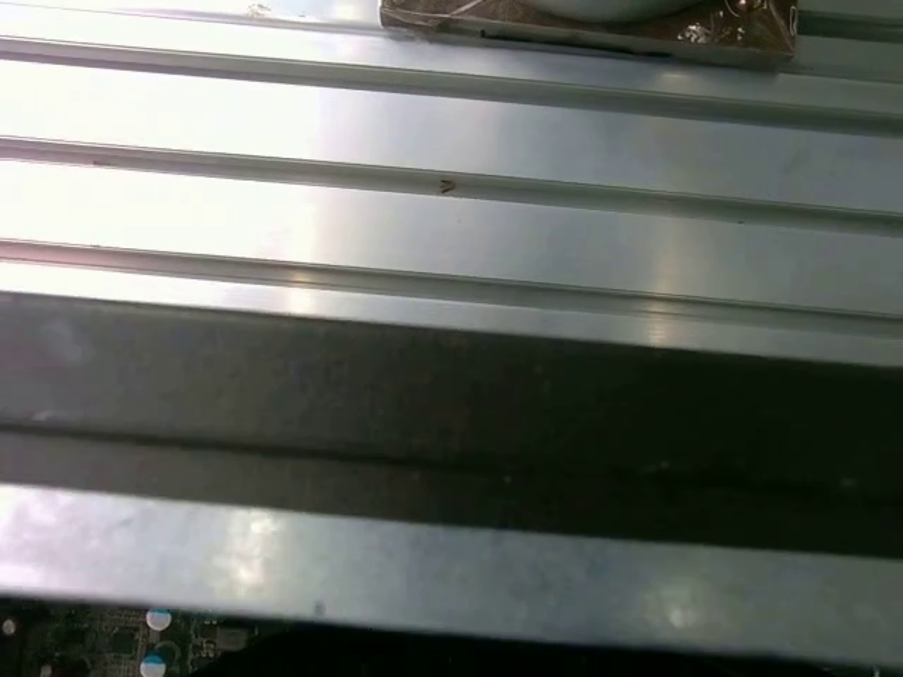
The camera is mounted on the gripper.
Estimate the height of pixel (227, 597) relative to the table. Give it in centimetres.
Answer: Roughly 2.2 centimetres
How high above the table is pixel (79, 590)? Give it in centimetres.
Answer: Roughly 2.4 centimetres
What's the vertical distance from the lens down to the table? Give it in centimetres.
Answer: Roughly 20.8 centimetres
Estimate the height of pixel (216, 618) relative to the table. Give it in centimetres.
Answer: Roughly 2.4 centimetres
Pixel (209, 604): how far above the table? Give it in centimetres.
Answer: Roughly 2.5 centimetres
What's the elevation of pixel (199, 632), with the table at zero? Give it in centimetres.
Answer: Roughly 2.4 centimetres
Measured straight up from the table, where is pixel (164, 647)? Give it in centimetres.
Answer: Roughly 2.6 centimetres
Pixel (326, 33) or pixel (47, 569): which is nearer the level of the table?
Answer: Pixel (326, 33)
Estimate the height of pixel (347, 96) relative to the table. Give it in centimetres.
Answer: Roughly 0.0 centimetres
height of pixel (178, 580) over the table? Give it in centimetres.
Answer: Roughly 2.4 centimetres
